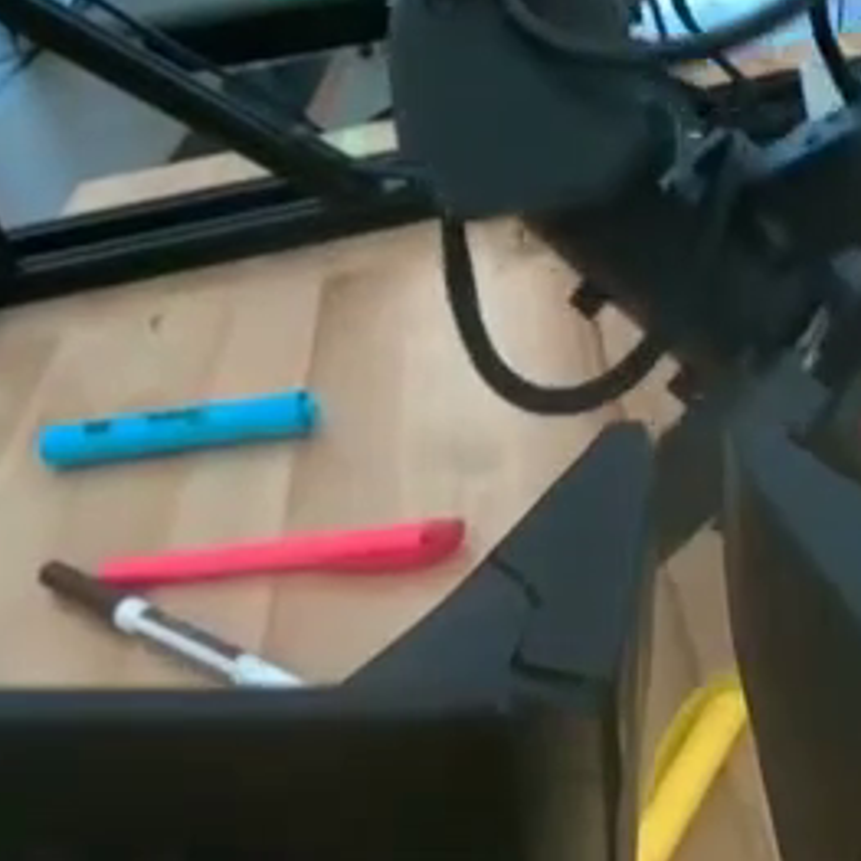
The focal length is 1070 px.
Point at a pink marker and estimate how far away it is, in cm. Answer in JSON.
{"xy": [374, 548], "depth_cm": 37.2}
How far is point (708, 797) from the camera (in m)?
0.281
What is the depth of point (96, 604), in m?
0.370
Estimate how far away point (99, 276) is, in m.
0.601
